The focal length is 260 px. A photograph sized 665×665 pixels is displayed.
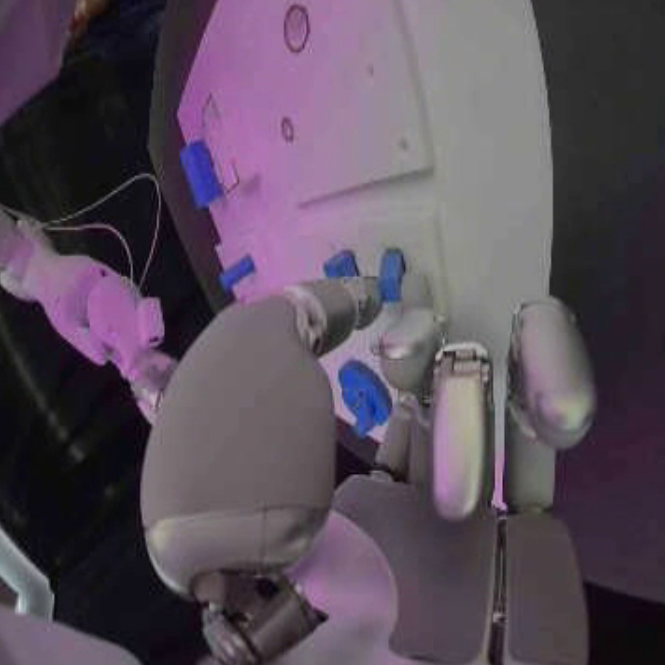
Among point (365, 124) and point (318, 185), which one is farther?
point (318, 185)

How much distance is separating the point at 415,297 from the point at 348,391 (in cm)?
13.8

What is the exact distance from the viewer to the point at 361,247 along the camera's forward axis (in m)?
0.14

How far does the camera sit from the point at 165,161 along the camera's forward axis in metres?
0.43

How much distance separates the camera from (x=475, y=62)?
0.208ft

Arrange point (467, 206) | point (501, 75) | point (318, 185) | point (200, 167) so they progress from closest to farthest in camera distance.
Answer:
point (501, 75) < point (467, 206) < point (318, 185) < point (200, 167)

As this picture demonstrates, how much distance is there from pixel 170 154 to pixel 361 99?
47.1 cm

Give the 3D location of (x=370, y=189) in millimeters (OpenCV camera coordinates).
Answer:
(20, -63, 130)

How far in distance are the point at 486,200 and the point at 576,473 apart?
0.501 ft

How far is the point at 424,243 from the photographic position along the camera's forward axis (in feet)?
0.37

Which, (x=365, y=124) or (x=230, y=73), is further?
(x=230, y=73)

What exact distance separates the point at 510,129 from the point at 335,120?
3.33 inches

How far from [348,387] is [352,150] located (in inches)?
6.59

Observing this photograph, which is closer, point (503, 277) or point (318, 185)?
point (503, 277)

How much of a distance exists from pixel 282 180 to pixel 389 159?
0.10m

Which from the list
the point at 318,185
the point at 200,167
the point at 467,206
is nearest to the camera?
the point at 467,206

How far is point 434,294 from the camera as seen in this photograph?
124 mm

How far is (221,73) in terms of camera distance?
0.16m

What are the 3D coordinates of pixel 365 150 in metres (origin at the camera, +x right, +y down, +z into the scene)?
(0.015, -0.072, 0.111)

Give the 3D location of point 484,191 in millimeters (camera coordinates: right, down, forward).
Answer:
(62, -48, 87)

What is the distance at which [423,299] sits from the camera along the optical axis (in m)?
0.12

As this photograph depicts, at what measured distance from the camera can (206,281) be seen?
1.905 feet

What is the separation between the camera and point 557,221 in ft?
0.23
